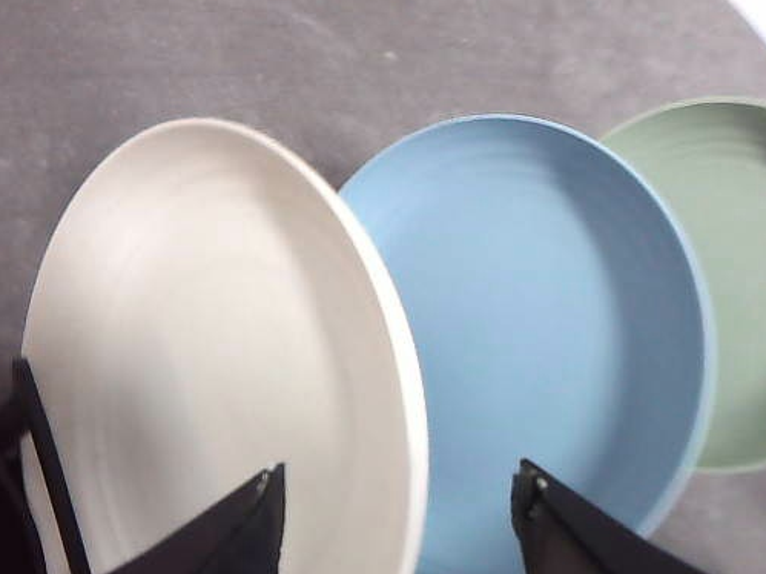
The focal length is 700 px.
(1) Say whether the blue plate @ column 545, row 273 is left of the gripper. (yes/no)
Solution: no
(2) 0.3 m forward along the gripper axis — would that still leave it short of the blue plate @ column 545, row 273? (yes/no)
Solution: no
